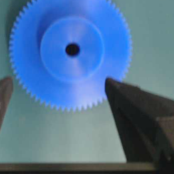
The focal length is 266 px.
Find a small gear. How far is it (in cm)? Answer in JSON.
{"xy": [71, 48], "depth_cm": 19.4}
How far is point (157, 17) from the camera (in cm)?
22.6
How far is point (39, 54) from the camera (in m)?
0.194
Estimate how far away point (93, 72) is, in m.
0.192
